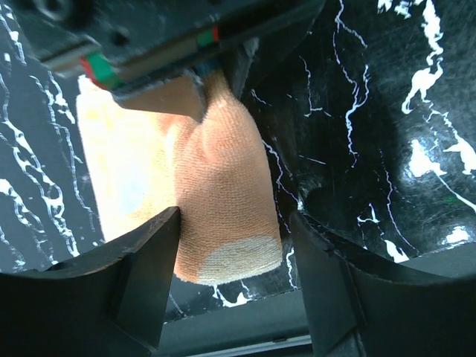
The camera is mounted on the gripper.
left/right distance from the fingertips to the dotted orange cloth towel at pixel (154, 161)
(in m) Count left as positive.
0.051
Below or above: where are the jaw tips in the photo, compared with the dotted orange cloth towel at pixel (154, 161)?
below
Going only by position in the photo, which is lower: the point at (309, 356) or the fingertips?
the point at (309, 356)
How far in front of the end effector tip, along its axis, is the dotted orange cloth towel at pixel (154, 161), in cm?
4.4
